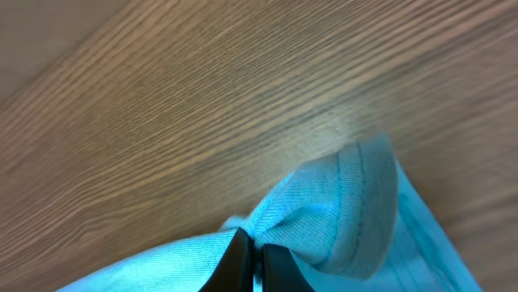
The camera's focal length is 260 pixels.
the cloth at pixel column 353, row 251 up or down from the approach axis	Down
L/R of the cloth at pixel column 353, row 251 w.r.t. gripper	Right
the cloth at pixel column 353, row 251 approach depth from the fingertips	33 mm
